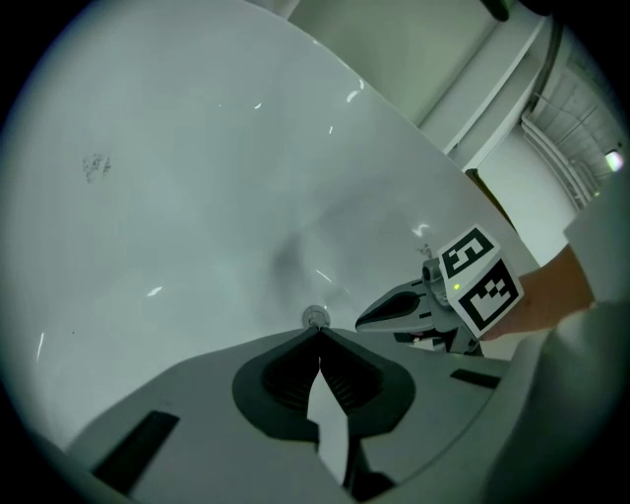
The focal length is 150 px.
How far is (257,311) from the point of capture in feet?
0.878

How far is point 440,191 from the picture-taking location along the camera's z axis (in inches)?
9.83

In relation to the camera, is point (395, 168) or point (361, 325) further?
point (395, 168)

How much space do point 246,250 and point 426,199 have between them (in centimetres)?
38.1

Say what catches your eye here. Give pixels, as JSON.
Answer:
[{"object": "stopper", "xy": [315, 316]}]

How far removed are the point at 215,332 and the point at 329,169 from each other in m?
0.373

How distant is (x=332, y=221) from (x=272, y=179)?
14.4cm

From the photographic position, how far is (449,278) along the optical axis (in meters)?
0.119

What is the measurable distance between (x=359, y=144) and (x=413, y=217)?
18.4 cm

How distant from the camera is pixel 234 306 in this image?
0.252 metres

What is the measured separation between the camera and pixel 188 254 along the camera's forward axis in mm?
220

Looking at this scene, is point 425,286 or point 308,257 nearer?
point 425,286

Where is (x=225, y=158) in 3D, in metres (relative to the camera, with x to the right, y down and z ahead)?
(-0.139, -0.146, 0.185)

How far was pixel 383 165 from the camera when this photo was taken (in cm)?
25.5

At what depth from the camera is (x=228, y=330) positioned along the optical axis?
0.810 ft

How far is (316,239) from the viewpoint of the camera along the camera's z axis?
319mm

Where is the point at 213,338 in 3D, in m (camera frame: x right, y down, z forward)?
(-0.204, 0.167, 0.236)

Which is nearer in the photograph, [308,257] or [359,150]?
[359,150]
